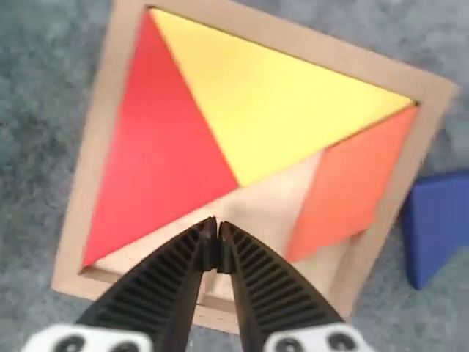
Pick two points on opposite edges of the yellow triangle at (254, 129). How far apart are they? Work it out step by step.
Physical size ≈ 4.7 cm
Edges: (237, 179), (281, 54)
Apparent size = √((281 − 237)² + (179 − 54)²) = 133 px
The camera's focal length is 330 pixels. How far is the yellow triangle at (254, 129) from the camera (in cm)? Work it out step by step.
Distance = focal length × physical size ÷ apparent size = 330 × 4.7 ÷ 133 = 11.7 cm
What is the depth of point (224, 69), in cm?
11.6
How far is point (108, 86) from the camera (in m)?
0.116
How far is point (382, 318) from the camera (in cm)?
15.4
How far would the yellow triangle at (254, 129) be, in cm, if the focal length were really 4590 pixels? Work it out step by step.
Distance = focal length × physical size ÷ apparent size = 4590 × 4.7 ÷ 133 = 162.2 cm
